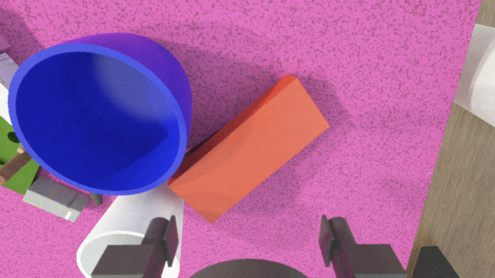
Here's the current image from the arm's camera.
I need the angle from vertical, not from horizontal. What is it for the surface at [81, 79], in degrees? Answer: 90°
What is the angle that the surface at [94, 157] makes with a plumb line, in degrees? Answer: 5°
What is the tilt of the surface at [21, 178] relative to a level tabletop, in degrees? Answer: 0°
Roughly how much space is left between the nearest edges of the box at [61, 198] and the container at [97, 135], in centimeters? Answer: 8.8 cm
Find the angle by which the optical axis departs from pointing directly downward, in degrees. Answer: 30°
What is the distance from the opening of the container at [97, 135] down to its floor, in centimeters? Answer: 6.7 cm
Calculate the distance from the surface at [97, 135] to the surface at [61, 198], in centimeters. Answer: 9.5 cm
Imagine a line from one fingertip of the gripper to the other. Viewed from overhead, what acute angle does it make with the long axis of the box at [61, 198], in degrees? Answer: 37°
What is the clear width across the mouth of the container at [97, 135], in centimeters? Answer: 11.1 cm
